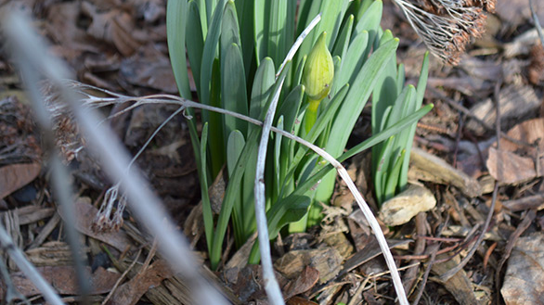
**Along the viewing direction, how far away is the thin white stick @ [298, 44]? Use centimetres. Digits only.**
33.7

